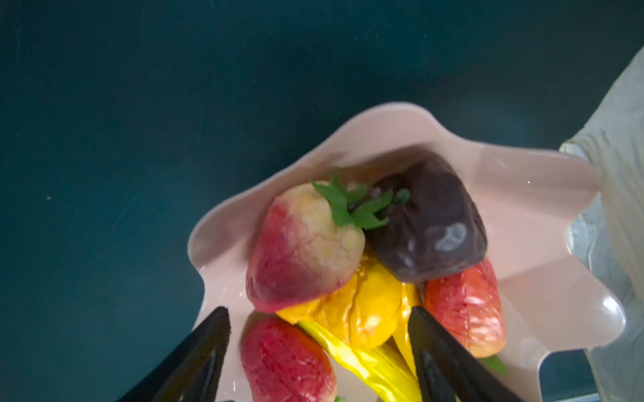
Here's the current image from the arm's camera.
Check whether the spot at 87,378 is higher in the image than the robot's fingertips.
no
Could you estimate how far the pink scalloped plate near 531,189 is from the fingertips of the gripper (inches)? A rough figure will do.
5
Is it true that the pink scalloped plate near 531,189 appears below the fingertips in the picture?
no
